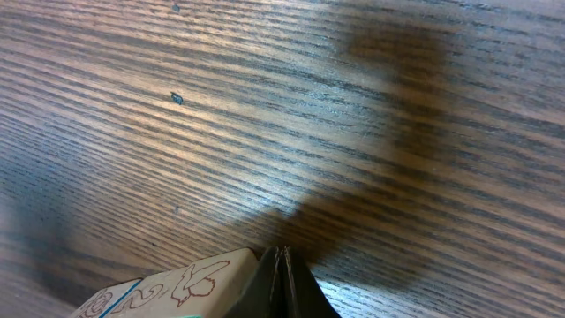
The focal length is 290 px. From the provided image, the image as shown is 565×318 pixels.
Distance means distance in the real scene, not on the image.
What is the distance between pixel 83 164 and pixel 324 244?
0.101 metres

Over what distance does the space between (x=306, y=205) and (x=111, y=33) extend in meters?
0.084

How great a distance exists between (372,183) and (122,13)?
0.301ft

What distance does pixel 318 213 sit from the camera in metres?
0.088

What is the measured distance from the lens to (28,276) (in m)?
0.159

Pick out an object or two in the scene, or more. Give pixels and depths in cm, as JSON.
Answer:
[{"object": "pale block", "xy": [177, 283], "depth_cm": 10.2}]

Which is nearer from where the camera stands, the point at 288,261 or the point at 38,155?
the point at 288,261

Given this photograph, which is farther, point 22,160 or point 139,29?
point 22,160

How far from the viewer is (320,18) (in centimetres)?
7.1

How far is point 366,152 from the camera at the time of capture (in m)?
0.077

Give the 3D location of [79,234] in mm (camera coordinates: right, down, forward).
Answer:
(-93, 36, 132)

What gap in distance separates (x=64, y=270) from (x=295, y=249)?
12.9 centimetres

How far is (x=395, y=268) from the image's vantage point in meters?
0.085

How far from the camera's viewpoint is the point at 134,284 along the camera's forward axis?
122 millimetres

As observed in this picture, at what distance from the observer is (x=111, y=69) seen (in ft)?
0.317

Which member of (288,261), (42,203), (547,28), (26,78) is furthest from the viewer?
(42,203)

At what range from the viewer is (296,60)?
3.00 inches

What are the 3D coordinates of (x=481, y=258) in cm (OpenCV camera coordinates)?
(5.4, 2.7, 7.6)
